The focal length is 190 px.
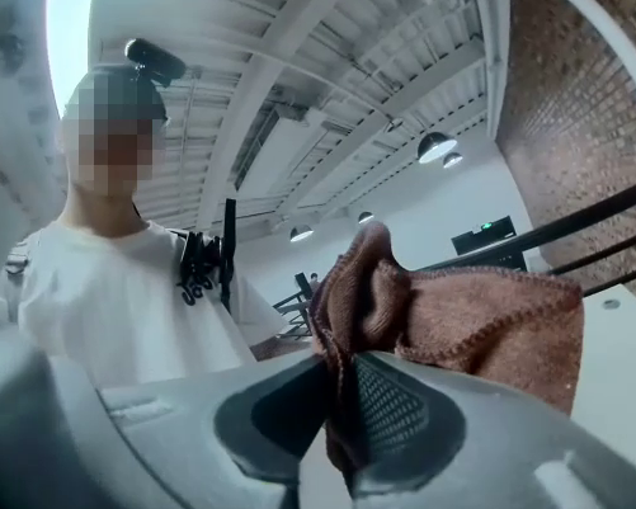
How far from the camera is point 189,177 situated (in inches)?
86.76

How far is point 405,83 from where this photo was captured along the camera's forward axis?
5.958 feet

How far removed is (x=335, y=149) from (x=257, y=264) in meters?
2.975

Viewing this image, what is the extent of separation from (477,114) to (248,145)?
4231mm

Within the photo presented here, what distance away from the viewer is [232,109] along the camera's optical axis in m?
1.446

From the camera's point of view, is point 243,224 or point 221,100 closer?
point 221,100

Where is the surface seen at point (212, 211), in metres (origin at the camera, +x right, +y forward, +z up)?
(-1.590, 2.726, 0.636)

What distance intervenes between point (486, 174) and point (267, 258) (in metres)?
6.116

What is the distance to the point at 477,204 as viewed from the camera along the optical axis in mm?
4096

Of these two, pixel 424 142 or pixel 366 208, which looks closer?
pixel 424 142

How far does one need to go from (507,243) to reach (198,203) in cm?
366.2

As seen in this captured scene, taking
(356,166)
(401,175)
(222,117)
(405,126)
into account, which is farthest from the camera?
(401,175)

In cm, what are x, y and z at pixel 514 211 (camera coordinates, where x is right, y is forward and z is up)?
(517.0, 346.4, 116.8)

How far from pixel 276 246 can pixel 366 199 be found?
354.9cm

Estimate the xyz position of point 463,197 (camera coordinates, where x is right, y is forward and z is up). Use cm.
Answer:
(399.9, 427.2, 160.9)

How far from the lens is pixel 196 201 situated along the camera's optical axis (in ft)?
9.073

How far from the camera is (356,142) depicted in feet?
8.685

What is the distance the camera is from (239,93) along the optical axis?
4.323 ft

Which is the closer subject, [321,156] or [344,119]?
[344,119]

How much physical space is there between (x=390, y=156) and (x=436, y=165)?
5.552 ft

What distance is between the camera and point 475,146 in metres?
3.617

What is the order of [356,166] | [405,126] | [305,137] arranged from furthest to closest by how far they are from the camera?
[356,166], [405,126], [305,137]

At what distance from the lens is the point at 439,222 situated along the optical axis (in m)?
4.939
